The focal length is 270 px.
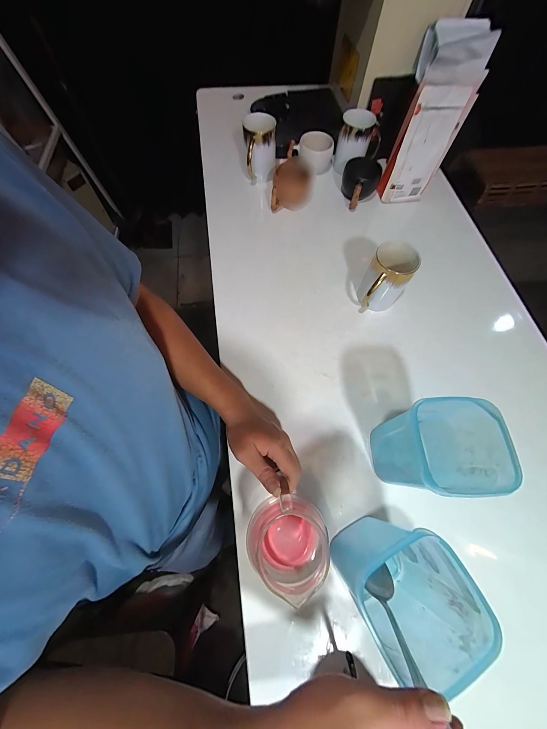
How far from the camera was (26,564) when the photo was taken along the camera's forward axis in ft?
0.502

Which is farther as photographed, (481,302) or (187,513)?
(481,302)

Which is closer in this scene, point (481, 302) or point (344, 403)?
point (344, 403)

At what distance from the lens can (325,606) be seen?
1.099 feet

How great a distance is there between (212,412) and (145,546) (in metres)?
0.189

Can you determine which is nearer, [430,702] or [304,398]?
[430,702]

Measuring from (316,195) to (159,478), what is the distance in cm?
70.4

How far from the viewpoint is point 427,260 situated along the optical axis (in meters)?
0.673

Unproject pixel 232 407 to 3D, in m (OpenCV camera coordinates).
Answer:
(-0.056, 0.059, 0.364)

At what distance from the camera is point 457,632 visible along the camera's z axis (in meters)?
0.241

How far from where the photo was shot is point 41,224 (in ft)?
0.592

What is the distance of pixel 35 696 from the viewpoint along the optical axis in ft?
0.713

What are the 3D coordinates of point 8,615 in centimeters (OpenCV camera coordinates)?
(-14.7, 13.9, 14.8)

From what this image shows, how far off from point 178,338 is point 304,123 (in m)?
0.659

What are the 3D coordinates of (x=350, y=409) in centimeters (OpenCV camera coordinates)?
(12.7, 7.5, 44.0)

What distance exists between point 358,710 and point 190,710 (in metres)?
0.128

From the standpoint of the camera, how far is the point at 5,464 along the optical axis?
0.457 ft

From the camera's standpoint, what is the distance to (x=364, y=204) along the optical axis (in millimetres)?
642

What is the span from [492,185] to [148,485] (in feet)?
7.010

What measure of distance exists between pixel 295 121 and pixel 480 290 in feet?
2.016

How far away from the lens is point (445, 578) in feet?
0.881

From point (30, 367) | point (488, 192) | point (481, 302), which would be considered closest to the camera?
point (30, 367)

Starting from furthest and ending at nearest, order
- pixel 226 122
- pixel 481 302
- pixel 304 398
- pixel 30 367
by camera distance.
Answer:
pixel 226 122 > pixel 481 302 > pixel 304 398 > pixel 30 367
